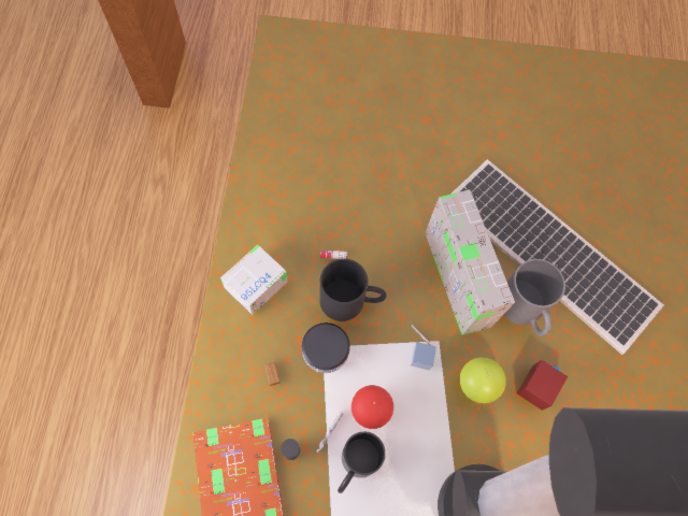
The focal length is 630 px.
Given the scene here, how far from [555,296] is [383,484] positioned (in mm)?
442

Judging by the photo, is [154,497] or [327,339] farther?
[154,497]

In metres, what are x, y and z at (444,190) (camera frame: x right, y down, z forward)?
(0.201, -0.135, 1.266)

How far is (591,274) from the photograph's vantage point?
46.96 inches

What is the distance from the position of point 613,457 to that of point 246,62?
2.190 meters

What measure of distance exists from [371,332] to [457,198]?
0.941ft

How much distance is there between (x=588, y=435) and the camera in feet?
1.622

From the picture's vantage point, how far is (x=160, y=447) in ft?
6.142

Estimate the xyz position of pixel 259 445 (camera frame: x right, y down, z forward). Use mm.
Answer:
(-141, 314, 1060)

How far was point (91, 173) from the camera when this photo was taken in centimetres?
219.9

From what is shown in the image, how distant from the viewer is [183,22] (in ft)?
8.065

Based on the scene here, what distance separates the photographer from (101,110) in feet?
7.531

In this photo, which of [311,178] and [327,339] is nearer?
[327,339]

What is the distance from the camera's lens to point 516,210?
1237 millimetres

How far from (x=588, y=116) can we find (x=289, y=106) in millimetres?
635

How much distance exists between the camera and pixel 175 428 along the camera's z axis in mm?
1894

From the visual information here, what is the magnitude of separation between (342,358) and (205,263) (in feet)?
3.628

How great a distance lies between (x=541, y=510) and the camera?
2.161 ft

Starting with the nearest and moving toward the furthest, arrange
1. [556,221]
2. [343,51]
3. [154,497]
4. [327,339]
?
[327,339], [556,221], [343,51], [154,497]

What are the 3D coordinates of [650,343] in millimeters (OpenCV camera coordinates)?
(566, 158, 1165)

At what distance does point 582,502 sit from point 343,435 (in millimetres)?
620

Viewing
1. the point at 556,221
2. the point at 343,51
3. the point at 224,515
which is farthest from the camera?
the point at 343,51

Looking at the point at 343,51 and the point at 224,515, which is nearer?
the point at 224,515
